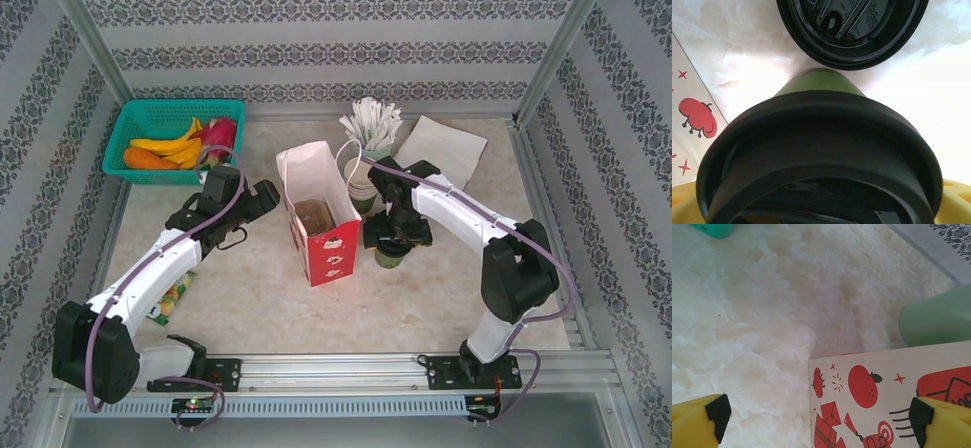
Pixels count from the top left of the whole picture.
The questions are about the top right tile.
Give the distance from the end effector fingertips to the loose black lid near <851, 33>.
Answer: 9.8 cm
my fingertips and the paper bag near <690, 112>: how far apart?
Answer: 11.9 cm
